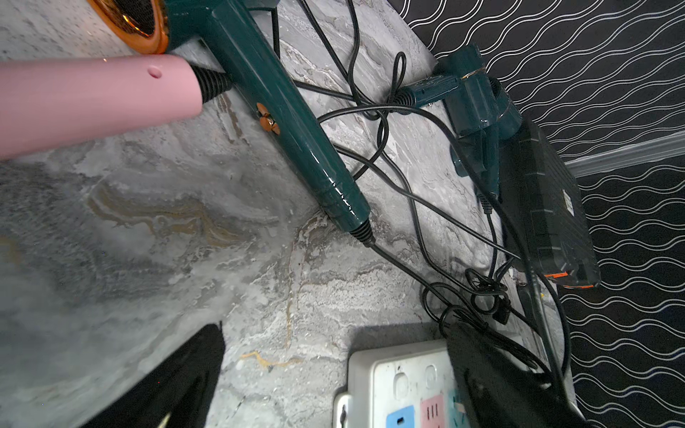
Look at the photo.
Q: Are your fingers closer to the white power strip or the dark teal blow dryer at pixel (155, 25)? Reply in plain English.
A: I'd say the white power strip.
